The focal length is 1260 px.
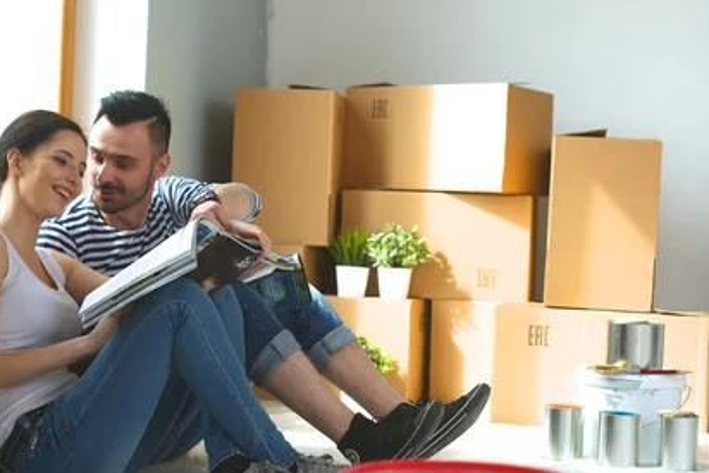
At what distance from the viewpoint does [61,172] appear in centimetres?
224

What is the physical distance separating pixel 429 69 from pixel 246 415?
2516 millimetres

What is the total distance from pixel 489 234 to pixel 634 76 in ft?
3.02

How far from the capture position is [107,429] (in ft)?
6.63

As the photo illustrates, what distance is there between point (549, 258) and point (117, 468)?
1893 millimetres

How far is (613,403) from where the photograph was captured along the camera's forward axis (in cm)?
304

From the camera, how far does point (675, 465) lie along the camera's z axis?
9.33 feet

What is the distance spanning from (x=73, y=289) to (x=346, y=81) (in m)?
2.24

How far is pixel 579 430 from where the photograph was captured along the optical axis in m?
2.99

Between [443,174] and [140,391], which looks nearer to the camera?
[140,391]

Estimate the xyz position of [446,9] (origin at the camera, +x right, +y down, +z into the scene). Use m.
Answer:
(0.32, -0.80, 4.45)

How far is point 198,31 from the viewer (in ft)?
12.4

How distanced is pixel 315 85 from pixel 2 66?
67.0 inches

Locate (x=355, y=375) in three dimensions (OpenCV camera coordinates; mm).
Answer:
(2, 285, 2566)

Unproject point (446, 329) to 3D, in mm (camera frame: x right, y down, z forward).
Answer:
(280, 283, 3815)

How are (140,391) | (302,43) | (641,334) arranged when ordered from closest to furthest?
(140,391) < (641,334) < (302,43)

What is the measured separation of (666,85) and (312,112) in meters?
1.30

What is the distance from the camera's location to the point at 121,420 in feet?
6.63

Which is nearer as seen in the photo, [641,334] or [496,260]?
[641,334]

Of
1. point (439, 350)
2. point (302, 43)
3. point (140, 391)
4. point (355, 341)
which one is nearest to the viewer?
point (140, 391)

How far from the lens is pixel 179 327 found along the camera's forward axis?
6.76 ft

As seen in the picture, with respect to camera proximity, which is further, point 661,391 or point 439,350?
point 439,350

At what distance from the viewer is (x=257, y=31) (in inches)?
175
